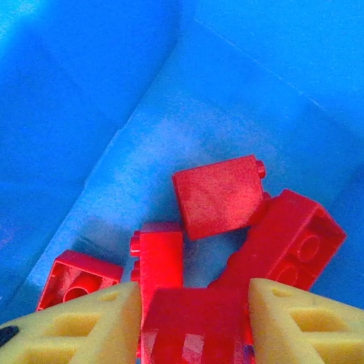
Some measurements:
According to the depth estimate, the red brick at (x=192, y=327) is 4 inches from the camera.
